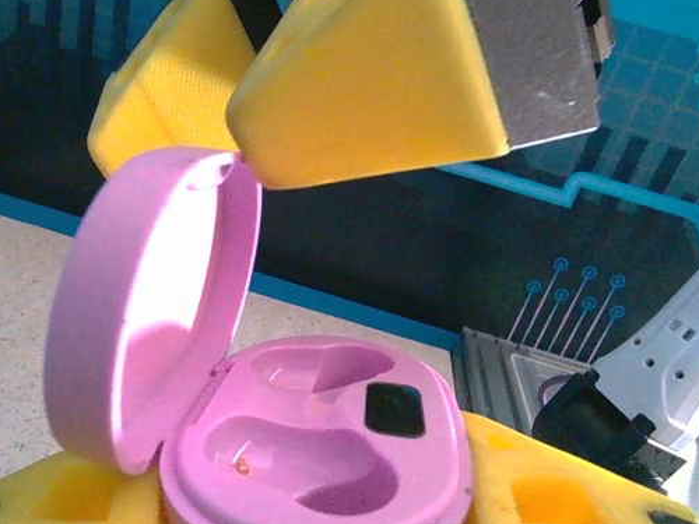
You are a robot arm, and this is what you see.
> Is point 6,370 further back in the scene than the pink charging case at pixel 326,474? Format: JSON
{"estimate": true}
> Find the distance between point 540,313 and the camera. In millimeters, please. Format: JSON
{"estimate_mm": 717}
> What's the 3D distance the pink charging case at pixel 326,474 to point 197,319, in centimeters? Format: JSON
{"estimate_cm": 3.7}
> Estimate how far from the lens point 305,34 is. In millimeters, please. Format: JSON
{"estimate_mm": 75}
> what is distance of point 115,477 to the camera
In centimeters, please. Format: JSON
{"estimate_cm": 6.5}
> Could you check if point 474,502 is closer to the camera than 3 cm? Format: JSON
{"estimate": false}
